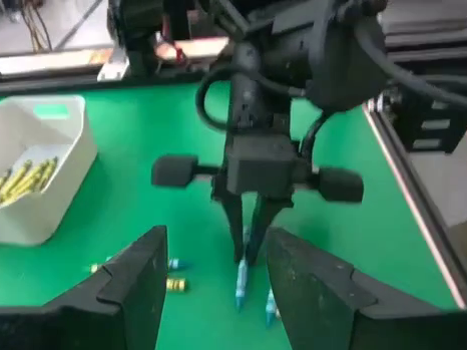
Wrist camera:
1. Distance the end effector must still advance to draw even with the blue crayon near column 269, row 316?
approx. 0.132m
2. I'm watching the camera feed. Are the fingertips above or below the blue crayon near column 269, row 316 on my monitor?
above
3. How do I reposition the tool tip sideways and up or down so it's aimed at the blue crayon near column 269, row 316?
right by 0.061m, then down by 0.152m
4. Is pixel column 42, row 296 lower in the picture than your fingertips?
yes
